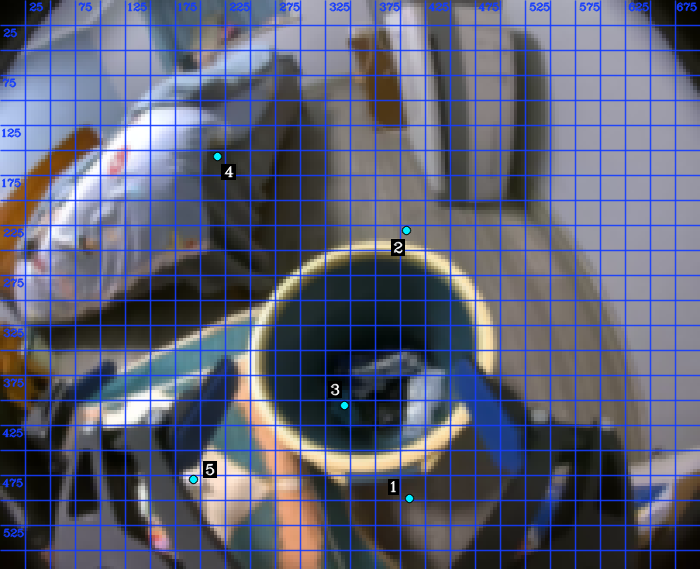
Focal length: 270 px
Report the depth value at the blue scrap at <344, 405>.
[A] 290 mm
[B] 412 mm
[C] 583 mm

B

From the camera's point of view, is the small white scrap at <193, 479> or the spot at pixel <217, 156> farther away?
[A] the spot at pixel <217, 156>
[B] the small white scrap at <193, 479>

A

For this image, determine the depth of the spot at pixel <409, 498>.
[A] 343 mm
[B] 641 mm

A

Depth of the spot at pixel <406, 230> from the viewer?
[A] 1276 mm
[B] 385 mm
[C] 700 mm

C

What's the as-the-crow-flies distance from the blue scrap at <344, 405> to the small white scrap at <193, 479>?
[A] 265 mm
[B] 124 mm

A

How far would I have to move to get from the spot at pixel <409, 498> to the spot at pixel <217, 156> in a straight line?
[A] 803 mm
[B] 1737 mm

A

